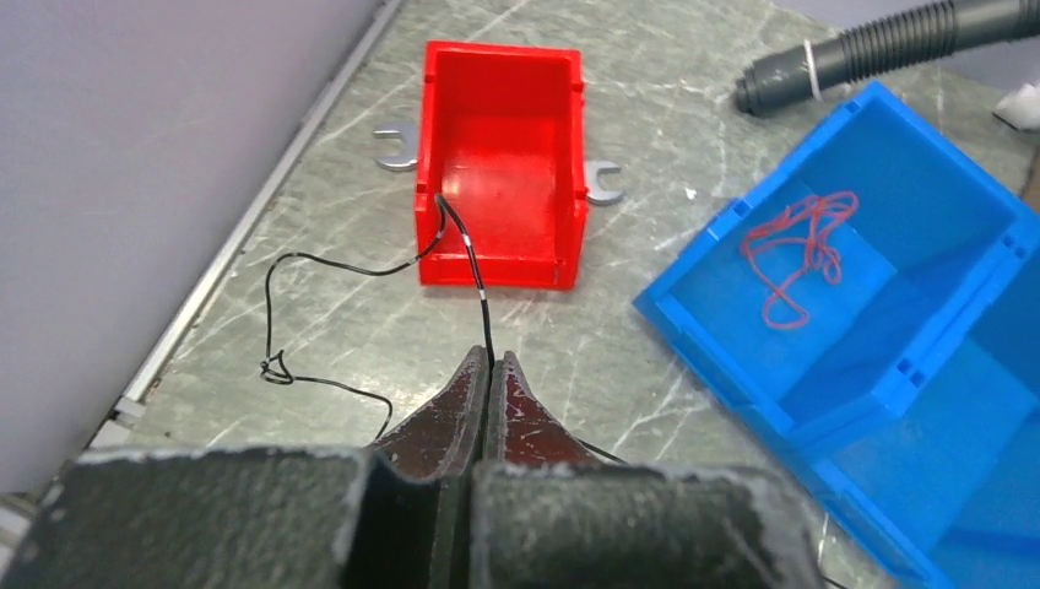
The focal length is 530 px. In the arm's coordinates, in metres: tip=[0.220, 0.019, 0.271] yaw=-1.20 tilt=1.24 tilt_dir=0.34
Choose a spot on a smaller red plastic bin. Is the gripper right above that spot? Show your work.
Smaller red plastic bin: pixel (499, 135)
Spot straight below the gripper: (470, 441)
Gap right in the image ≈ 0.015 m
Gap up in the image ≈ 0.264 m
Image right, in the arm's axes = (cos(yaw), sin(yaw)) = (cos(-1.20), sin(-1.20)) = (0.362, -0.932)
Image up, in the arm's axes = (-sin(yaw), cos(yaw)) = (0.932, 0.362)
Move = gap right × image right + gap up × image up = 0.015 × (0.362, -0.932) + 0.264 × (0.932, 0.362) = (0.251, 0.082) m
Target = tip + move = (0.220, 0.019) + (0.251, 0.082) = (0.471, 0.101) m
Length of the move = √(0.251² + 0.082²) = 0.264 m
Lined up (within 0.02 m)? 0.264 ≥ 0.02, so no
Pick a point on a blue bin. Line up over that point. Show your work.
Blue bin: pixel (886, 395)
Spot straight below the gripper: (470, 441)
Gap right in the image ≈ 0.249 m
Gap up in the image ≈ 0.022 m
Image right, in the arm's axes = (cos(yaw), sin(yaw)) = (cos(-1.20), sin(-1.20)) = (0.362, -0.932)
Image up, in the arm's axes = (-sin(yaw), cos(yaw)) = (0.932, 0.362)
Move = gap right × image right + gap up × image up = 0.249 × (0.362, -0.932) + 0.022 × (0.932, 0.362) = (0.111, -0.224) m
Target = tip + move = (0.220, 0.019) + (0.111, -0.224) = (0.331, -0.205) m
Length of the move = √(0.111² + (-0.224)²) = 0.250 m
Lined up to begin with (within 0.02 m)? 0.250 ≥ 0.02, so no
